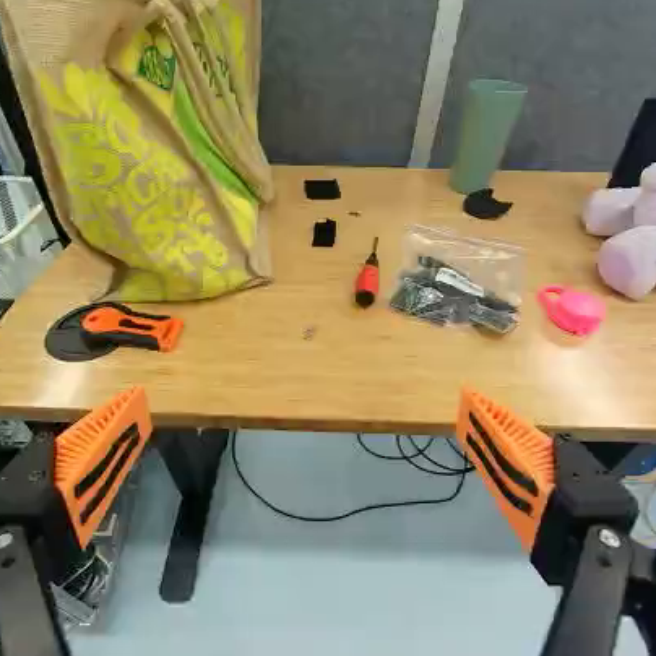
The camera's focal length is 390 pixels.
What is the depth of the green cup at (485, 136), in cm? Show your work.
Real size ~ 7.5 cm
Opposite edges: (461, 129), (506, 143)
Size in pixels = sqrt((506 - 461)**2 + (143 - 129)**2) = 47 px
Distance from the camera = focal length * real size / size in pixels = 390 * 7.5 / 47 = 62.2 cm
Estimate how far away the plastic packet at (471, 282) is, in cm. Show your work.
Real size ~ 14.3 cm
Opposite edges: (402, 268), (519, 293)
Size in pixels = sqrt((519 - 402)**2 + (293 - 268)**2) = 120 px
Distance from the camera = focal length * real size / size in pixels = 390 * 14.3 / 120 = 46.5 cm
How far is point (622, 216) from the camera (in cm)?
53.5
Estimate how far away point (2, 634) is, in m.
0.085
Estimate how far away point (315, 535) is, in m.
0.870
